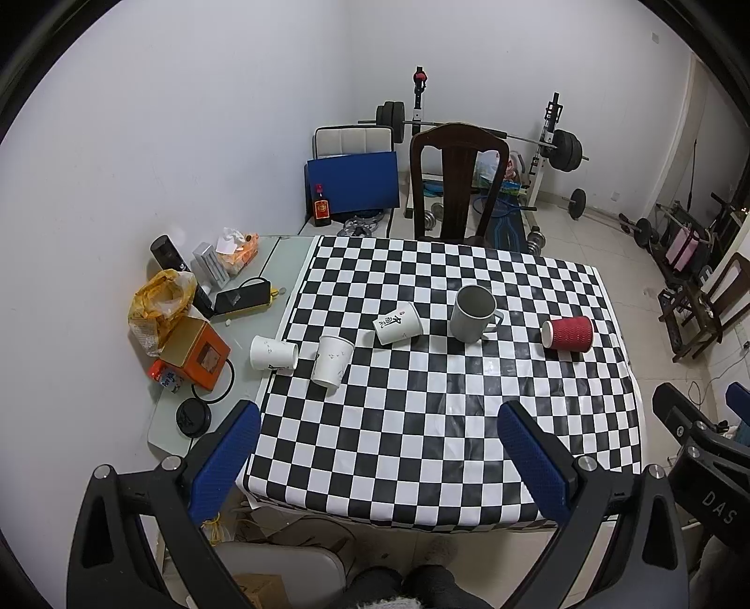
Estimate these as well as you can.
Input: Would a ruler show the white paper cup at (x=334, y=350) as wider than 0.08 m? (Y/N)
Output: N.
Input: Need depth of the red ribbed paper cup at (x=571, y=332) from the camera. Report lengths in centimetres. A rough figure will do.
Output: Looks like 52 cm.
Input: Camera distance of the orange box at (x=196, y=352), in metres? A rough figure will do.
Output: It's about 0.49 m away.
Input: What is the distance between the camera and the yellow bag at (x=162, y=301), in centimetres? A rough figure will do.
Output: 47 cm or so.
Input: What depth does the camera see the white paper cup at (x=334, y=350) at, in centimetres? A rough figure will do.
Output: 53 cm or so.
